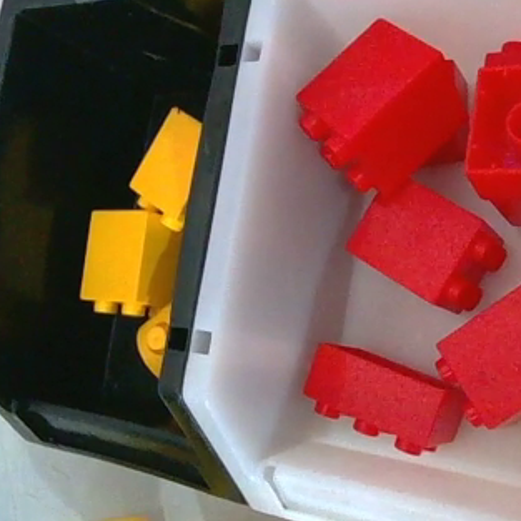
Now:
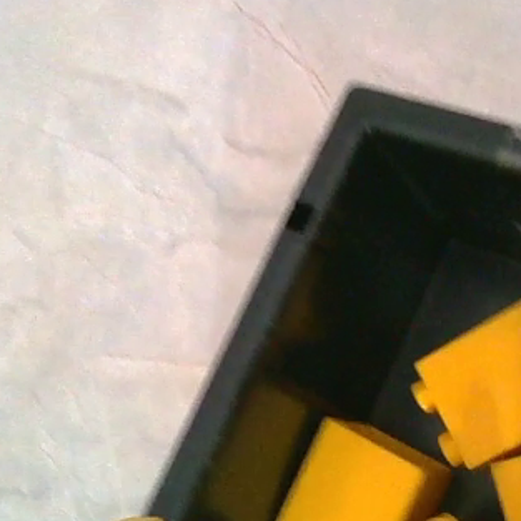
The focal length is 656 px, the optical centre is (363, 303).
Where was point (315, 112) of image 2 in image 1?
hidden
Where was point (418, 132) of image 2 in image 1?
[40, 2]
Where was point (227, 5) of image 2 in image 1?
out of view
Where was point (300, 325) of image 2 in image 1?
[20, 140]
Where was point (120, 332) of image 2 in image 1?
out of view
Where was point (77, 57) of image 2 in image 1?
out of view
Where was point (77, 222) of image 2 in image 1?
out of view
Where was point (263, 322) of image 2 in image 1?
out of view
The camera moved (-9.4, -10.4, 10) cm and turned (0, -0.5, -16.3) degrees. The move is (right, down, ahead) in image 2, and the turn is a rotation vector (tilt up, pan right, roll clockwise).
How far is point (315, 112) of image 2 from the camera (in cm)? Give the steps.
Match in image 1: hidden, so can't triangulate
Depth ~ 25.4 cm
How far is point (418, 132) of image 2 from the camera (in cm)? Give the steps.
Match in image 1: (40, 2)
Lens distortion: small
With the camera's turn undone = (40, 2) rotated by (0, 0.5, 16.3) degrees = (144, -74)
Parallax in x = 144 - 418 = -274 px
Pixels from centre = 144 - 363 = -219 px
Depth = (focal length * move right - pixels from centre * move ahead) / parallax = (656 * (-9.4) - (-219) * 10) / (-274) = (-6166.4 - (-2190)) / (-274) = -3976.4 / (-274) = 14.5 cm
